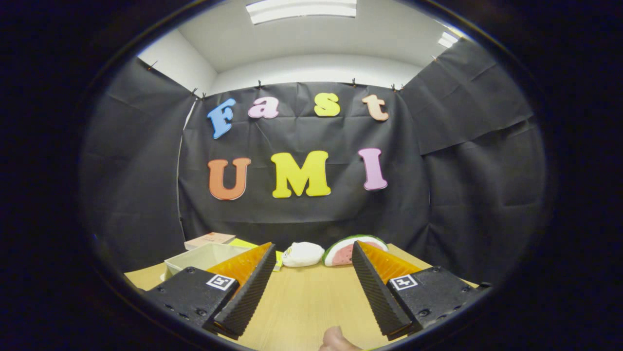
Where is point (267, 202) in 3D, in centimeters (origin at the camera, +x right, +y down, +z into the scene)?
(-28.7, 15.5, 90.1)

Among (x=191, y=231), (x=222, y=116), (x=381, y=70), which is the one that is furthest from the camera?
(x=381, y=70)

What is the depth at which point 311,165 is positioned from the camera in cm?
94.9

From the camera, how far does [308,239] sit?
88.4 cm

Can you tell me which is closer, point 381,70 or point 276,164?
point 276,164

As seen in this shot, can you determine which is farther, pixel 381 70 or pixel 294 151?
pixel 381 70

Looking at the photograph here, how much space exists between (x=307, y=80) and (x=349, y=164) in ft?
2.933

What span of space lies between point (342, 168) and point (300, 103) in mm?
606

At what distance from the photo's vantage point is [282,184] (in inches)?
36.32

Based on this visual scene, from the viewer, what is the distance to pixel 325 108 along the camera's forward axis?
39.26 inches

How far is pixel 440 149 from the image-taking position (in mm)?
799

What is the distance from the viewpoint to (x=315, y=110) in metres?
0.988

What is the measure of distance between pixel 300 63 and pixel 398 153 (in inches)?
51.53

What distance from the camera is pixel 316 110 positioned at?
98.9 cm

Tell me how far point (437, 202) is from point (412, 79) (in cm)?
116.1

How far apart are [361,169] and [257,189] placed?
0.654m

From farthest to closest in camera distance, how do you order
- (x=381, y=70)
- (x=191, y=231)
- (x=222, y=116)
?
(x=381, y=70), (x=222, y=116), (x=191, y=231)

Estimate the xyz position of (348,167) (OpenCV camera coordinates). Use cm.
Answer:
(20.1, -8.2, 96.1)

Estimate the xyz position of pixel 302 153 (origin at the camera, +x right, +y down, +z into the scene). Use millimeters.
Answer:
(-79, -183, 949)

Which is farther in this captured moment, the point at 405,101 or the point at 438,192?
the point at 405,101

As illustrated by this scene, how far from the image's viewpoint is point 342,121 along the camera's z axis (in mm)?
1000

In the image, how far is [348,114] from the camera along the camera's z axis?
1007 millimetres

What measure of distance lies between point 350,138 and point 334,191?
1.348 feet
